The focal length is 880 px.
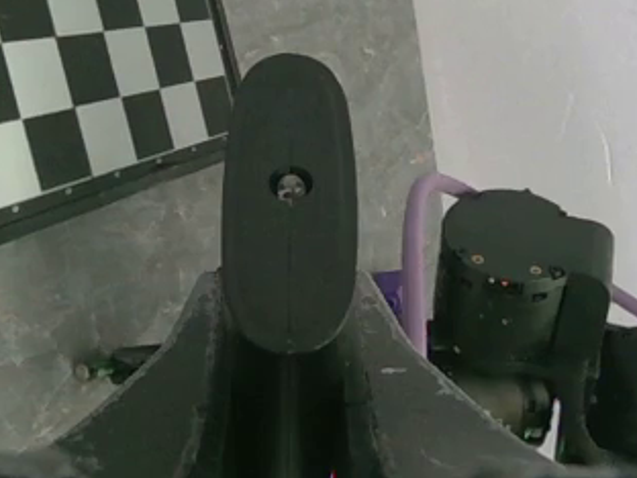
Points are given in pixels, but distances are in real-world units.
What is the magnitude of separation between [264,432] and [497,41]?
868mm

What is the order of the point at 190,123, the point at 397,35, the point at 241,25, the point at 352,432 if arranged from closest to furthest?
the point at 352,432 → the point at 190,123 → the point at 241,25 → the point at 397,35

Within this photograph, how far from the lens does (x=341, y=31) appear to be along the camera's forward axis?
0.759m

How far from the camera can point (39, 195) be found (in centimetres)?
40.6

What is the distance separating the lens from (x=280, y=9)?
26.35 inches

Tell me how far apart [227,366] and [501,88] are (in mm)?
860

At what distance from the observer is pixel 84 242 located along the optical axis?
45.7cm

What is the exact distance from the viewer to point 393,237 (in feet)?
2.616

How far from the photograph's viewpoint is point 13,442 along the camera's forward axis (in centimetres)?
40.4

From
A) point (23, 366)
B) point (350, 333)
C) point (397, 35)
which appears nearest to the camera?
point (350, 333)

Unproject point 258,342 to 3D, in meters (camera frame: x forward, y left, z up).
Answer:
(0.097, 0.007, -0.011)

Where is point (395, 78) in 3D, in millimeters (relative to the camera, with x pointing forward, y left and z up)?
(853, -74, 157)

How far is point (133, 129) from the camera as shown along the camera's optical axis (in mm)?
468

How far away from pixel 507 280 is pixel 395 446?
10.33 inches

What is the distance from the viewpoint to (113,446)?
0.256 feet

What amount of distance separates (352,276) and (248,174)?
1.7 centimetres

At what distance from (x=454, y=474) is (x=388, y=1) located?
2.739 ft

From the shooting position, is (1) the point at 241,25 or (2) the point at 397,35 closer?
(1) the point at 241,25

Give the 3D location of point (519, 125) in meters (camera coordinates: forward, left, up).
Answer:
(0.913, -0.208, 0.118)

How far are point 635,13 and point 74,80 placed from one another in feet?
2.044

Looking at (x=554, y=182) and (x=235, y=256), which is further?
(x=554, y=182)

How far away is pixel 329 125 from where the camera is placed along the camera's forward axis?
10.2 centimetres
